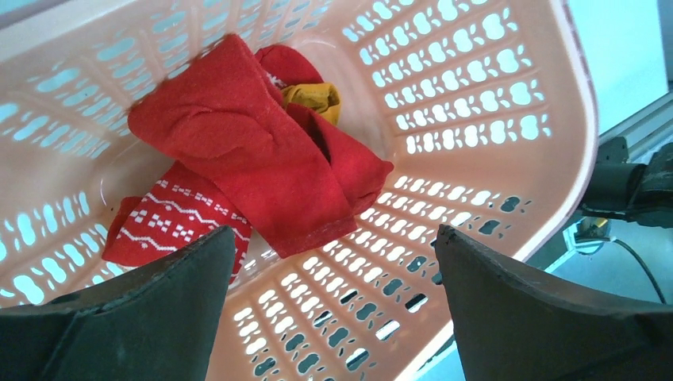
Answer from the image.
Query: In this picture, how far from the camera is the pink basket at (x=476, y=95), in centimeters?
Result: 23.6
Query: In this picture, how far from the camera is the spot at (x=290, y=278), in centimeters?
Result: 28.0
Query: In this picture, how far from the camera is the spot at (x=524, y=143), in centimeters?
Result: 22.2
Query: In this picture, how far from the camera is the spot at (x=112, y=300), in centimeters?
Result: 7.1
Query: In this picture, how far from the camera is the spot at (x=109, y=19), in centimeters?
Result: 10.7
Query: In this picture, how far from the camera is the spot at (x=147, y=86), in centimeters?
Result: 18.0
